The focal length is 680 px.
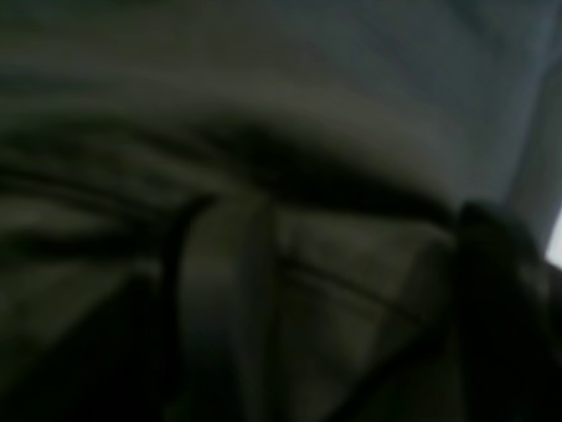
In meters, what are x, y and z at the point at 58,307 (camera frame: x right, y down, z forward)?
(-0.037, 0.017, 0.119)

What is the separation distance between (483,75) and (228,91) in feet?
0.16

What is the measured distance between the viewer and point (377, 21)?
0.448 feet

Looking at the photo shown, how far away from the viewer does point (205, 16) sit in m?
0.14

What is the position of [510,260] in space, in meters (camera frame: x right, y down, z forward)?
(0.031, 0.007, 0.089)

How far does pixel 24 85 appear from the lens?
0.13 m

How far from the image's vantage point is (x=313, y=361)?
111 mm

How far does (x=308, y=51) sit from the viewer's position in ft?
0.45

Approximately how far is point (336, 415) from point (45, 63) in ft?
0.27

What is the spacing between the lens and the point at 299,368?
0.11 m

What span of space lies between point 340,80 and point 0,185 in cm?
6.4

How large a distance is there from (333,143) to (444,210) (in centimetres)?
2.3

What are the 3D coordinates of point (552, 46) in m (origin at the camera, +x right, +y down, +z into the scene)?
(0.054, -0.032, 0.135)

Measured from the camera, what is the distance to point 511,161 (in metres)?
0.13

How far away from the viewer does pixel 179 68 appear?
0.13 metres

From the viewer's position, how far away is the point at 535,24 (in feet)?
0.44
